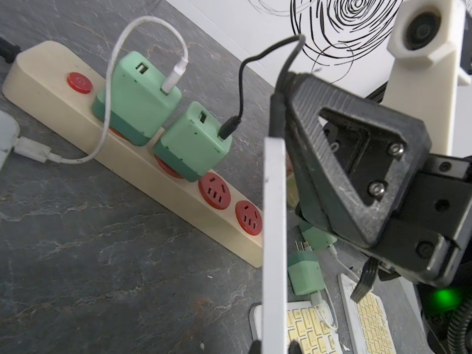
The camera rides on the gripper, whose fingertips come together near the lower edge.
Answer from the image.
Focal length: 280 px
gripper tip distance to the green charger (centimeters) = 14.8
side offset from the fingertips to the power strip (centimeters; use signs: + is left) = 15.2
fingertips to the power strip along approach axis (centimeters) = 13.0
